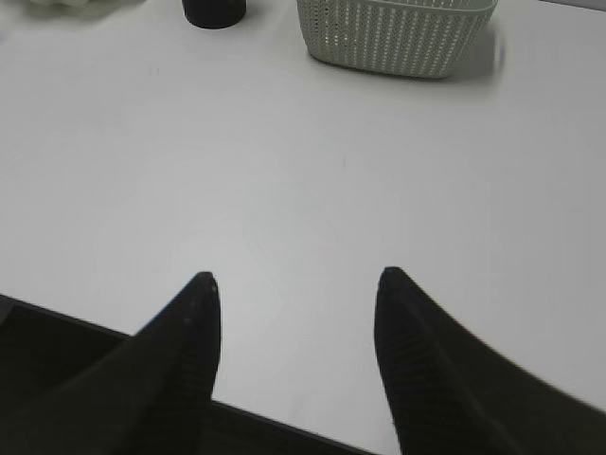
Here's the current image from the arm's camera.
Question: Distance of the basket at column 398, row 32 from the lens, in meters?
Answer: 0.463 m

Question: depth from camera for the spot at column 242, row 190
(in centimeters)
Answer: 42.3 cm

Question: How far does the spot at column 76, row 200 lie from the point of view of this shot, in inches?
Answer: 16.4 in

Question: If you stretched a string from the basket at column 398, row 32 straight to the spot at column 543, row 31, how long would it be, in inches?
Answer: 8.8 in

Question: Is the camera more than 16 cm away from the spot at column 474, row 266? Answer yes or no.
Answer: Yes

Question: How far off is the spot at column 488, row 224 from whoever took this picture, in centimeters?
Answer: 40.3 cm

